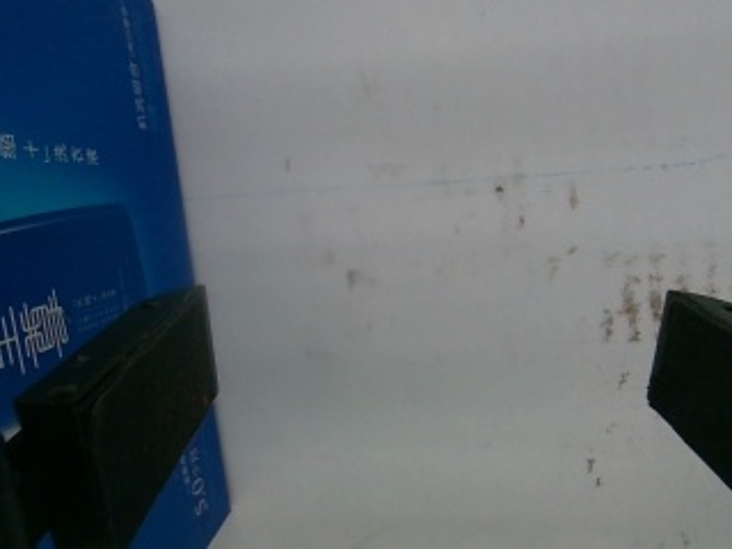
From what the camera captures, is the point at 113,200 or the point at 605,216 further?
the point at 605,216

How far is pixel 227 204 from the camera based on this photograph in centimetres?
23.2

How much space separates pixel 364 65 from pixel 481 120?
0.056m

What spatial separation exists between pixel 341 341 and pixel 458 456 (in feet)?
0.262

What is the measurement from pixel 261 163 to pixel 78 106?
78 millimetres

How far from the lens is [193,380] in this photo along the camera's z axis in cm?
8.9

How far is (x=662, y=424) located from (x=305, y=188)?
0.650 ft

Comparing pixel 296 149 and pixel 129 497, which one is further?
pixel 296 149

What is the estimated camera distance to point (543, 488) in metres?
0.238

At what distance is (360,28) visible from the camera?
0.695ft

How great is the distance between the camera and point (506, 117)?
0.211m

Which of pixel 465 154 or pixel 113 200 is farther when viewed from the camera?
pixel 465 154

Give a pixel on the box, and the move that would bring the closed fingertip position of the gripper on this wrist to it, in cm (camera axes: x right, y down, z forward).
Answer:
(19, 229), offset (-10.7, -2.0, 2.3)

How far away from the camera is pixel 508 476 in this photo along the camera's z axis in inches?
9.41

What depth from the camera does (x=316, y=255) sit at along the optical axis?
23.1 centimetres

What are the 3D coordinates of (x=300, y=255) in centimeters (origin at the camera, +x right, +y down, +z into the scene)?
(-3.0, -0.9, 23.2)

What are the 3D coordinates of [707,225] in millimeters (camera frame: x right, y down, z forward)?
(148, -21, 209)

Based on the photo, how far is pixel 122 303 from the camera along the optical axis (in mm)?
181
